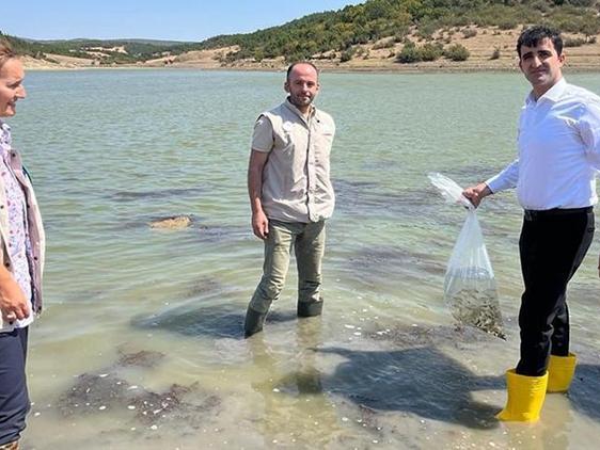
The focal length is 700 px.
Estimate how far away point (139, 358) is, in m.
5.227
